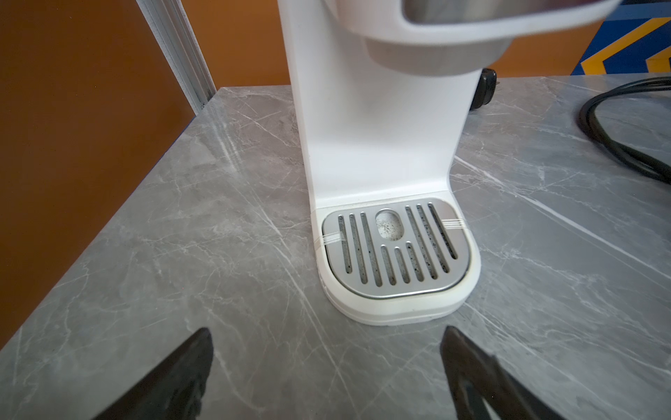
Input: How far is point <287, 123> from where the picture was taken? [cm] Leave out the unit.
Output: 32.6
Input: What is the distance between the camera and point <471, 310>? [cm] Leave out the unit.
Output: 15.9
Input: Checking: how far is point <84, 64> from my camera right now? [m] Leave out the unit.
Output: 0.258
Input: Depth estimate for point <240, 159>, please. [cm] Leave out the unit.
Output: 28.4
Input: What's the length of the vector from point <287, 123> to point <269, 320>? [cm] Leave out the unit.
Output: 24.3
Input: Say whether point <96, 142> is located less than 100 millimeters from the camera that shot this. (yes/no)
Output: No
